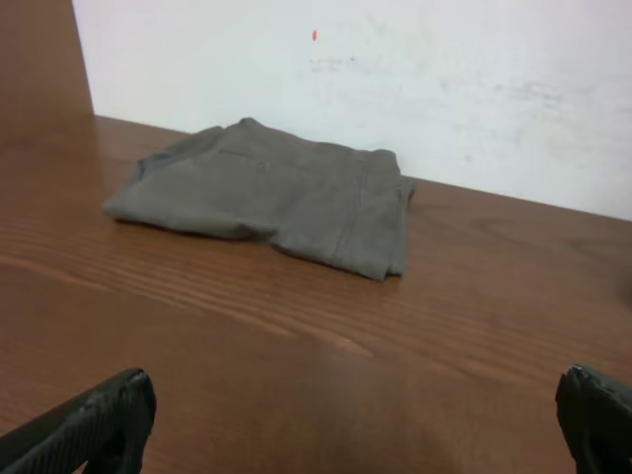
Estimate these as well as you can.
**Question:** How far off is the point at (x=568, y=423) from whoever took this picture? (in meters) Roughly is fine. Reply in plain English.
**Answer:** The distance from the camera to the point at (x=568, y=423) is 0.09 meters.

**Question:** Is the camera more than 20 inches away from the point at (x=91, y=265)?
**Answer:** No

